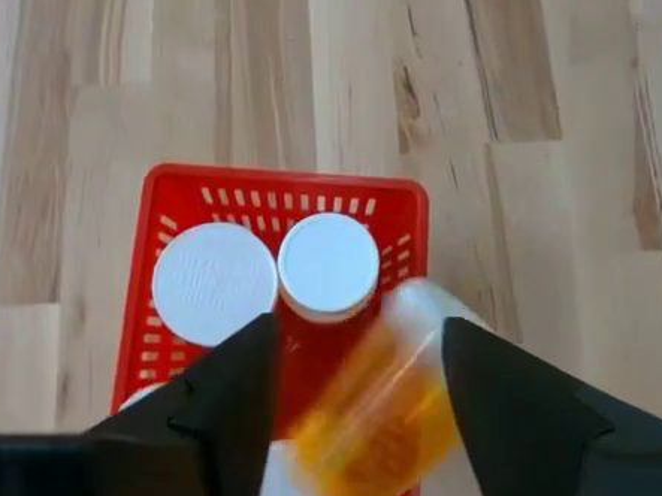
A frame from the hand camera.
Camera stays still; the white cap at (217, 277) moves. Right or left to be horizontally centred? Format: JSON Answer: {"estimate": "right"}
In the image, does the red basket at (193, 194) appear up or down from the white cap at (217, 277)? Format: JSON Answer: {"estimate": "up"}
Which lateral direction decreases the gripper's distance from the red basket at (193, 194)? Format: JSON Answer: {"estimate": "left"}
